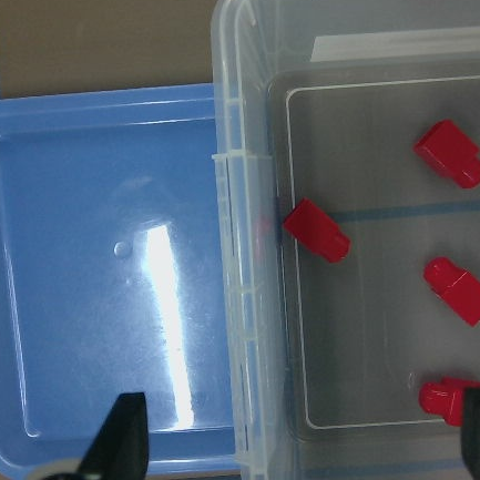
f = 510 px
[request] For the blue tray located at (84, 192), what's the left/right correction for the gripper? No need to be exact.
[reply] 0.17 meters to the left.
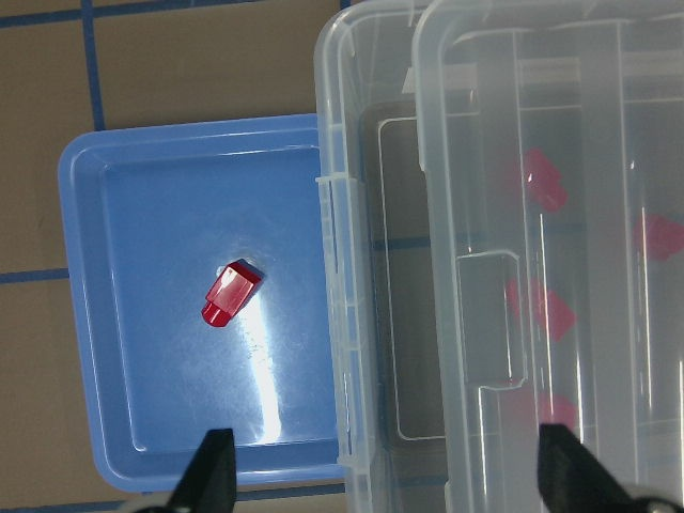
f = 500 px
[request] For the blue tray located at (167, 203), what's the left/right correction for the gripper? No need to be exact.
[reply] 0.18 meters to the left.
